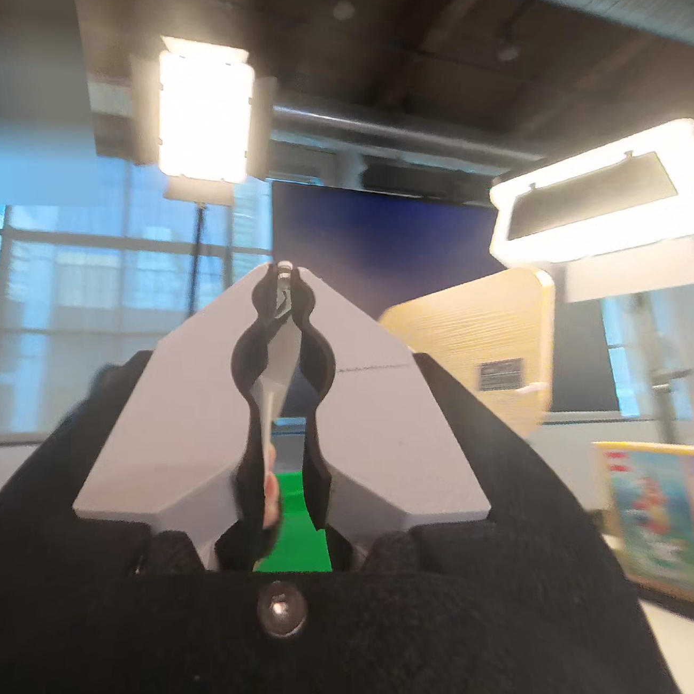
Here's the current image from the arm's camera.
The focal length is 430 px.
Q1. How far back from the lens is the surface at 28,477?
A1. 2.5 inches

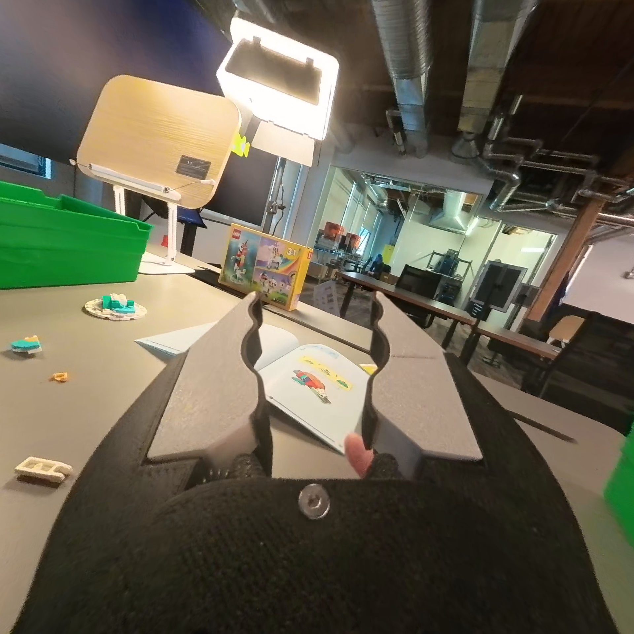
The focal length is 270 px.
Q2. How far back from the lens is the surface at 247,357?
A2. 3.7 inches

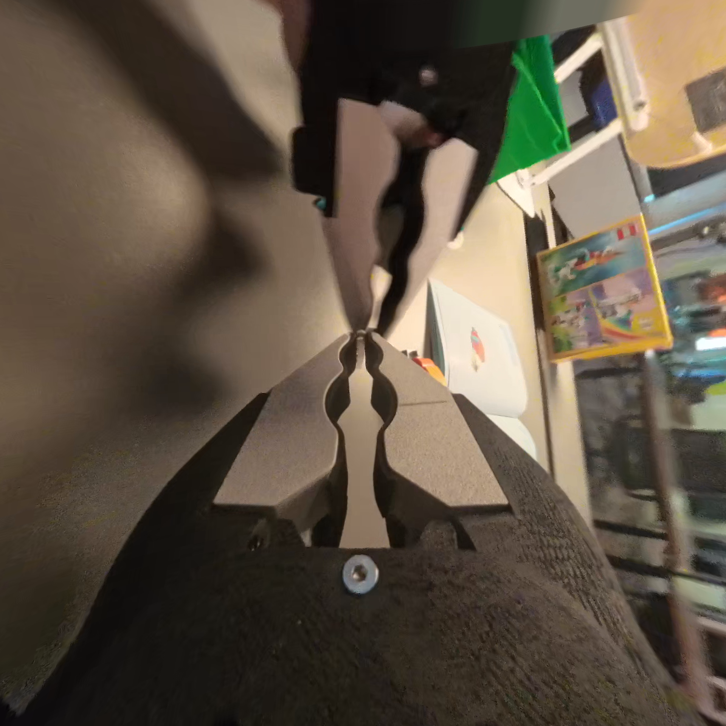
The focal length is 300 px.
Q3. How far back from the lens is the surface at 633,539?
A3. 147.9 inches

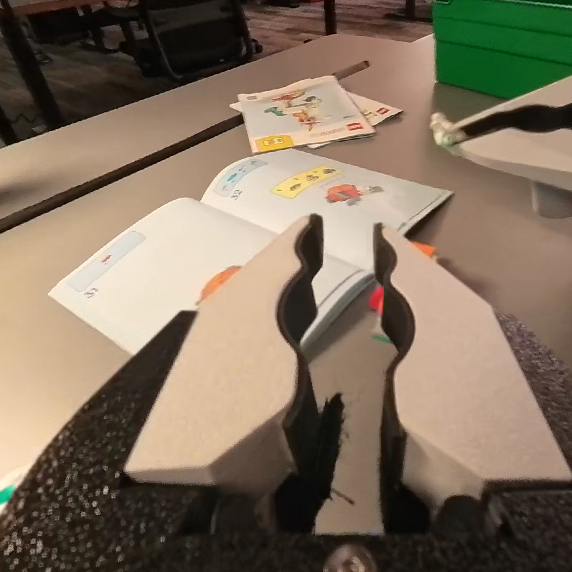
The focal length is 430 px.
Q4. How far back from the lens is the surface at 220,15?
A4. 80.3 inches

